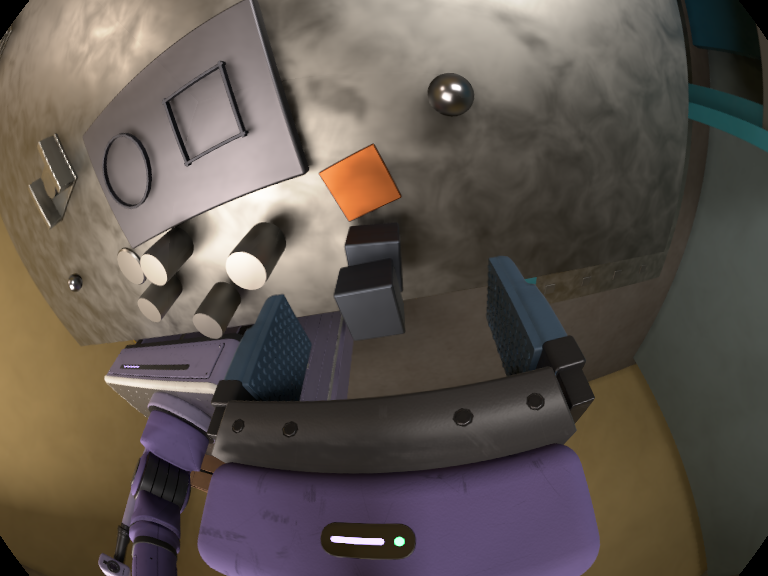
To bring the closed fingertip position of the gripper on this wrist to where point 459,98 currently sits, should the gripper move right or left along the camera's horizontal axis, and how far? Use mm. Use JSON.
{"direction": "right", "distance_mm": 64}

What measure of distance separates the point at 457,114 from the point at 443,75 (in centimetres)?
4.0

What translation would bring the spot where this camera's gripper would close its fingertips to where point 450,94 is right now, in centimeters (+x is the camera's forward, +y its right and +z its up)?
(6.3, 5.5, 17.8)

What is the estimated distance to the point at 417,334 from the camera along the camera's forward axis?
1.688 metres

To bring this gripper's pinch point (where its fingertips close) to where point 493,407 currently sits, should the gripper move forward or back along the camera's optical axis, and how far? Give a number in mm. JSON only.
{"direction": "back", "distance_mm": 75}

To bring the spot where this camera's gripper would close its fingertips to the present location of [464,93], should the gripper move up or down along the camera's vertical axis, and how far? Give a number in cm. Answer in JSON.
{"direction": "up", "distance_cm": 18.0}

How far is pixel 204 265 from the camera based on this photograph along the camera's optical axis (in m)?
0.360

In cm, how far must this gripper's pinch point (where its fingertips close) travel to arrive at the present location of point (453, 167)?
21.8

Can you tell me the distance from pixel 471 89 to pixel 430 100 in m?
0.040

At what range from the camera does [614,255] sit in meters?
0.337

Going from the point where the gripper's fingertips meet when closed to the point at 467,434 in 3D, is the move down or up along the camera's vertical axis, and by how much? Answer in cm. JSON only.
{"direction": "down", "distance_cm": 2.3}

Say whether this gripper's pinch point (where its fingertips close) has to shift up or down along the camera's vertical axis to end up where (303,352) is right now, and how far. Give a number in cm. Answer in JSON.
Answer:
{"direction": "down", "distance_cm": 2.4}

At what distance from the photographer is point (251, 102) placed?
0.697 feet

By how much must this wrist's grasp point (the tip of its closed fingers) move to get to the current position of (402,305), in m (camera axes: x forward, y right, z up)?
(0.181, 0.018, -0.011)

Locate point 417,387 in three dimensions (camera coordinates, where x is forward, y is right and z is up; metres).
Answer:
(2.080, 0.266, -0.791)

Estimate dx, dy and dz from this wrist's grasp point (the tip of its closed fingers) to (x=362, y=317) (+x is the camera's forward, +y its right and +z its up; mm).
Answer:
(150, -25, -21)

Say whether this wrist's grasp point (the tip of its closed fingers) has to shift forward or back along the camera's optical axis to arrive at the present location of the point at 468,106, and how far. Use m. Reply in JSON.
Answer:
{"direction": "forward", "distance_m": 0.075}

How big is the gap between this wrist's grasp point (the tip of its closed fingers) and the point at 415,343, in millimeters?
1660

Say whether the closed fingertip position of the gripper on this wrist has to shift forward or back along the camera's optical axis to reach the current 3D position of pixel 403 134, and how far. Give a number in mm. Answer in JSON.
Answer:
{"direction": "forward", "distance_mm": 126}

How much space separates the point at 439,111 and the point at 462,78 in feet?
0.132
